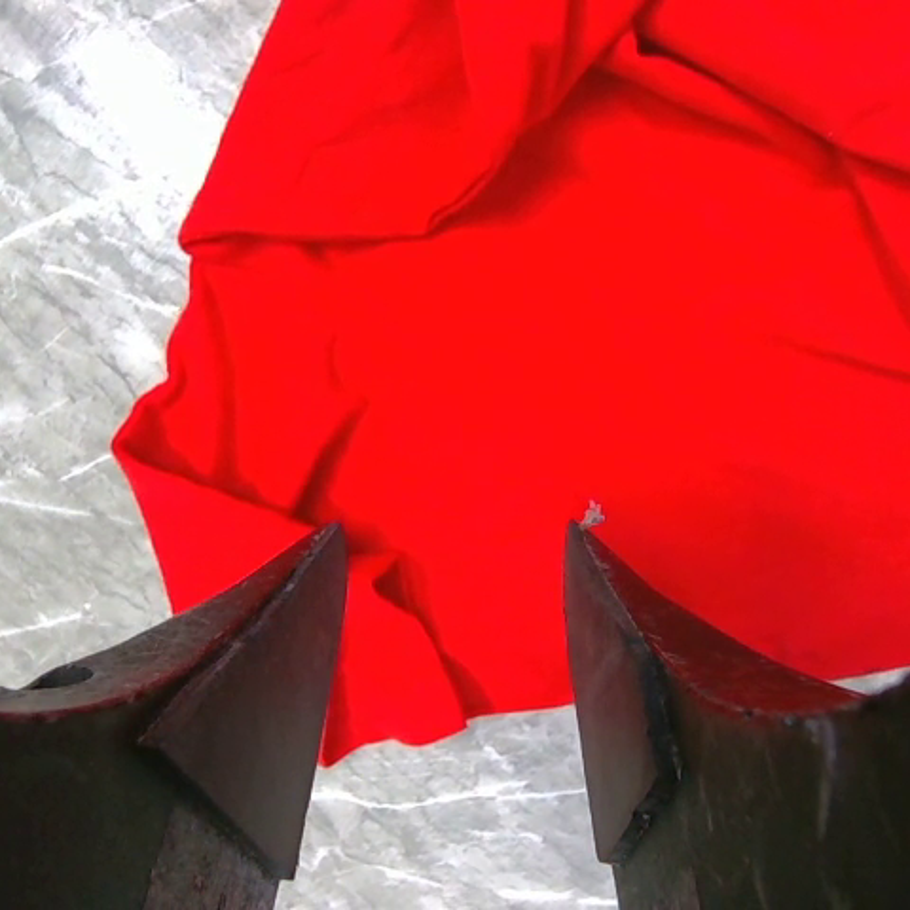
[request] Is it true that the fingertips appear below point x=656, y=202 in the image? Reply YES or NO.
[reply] YES
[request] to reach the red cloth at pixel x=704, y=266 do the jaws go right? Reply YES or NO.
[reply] YES
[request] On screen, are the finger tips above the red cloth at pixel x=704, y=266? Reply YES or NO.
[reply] NO
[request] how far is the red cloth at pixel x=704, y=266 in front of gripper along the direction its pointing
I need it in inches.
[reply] approx. 3.5 in
